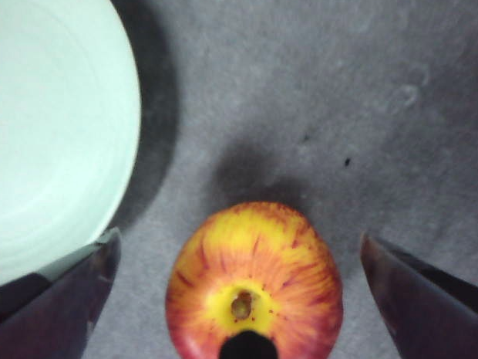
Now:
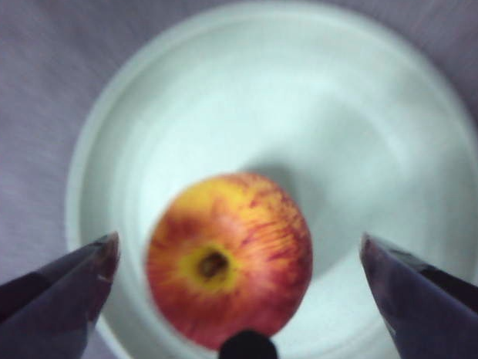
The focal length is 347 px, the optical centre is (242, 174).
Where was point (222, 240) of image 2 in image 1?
moved
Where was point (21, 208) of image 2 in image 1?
out of view
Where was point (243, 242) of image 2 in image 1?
moved
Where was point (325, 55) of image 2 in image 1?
out of view
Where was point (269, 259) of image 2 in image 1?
moved
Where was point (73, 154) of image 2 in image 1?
out of view
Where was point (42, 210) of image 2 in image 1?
out of view
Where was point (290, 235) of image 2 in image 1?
moved
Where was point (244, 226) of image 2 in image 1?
moved
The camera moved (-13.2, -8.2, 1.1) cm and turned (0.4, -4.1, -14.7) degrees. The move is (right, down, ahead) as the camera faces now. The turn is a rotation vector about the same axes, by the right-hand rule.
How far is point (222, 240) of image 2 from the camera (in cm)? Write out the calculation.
Match in image 1: it moved, so can't triangulate
Depth ≈ 12.0 cm
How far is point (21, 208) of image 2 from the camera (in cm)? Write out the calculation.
Match in image 1: out of view, so can't triangulate
Depth ≈ 21.1 cm
